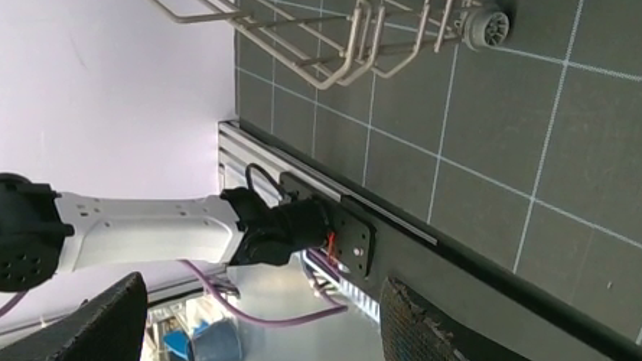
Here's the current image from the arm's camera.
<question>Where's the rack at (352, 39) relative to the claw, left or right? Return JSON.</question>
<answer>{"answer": "right"}</answer>
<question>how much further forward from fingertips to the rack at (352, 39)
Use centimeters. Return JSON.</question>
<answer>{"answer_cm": 23.8}</answer>
